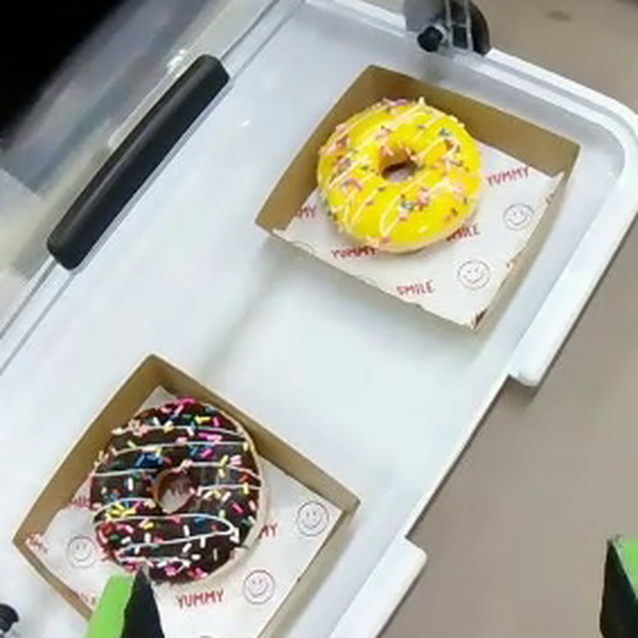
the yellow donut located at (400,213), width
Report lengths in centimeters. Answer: 9 centimetres
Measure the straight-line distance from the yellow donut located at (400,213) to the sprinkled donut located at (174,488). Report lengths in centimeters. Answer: 19 centimetres
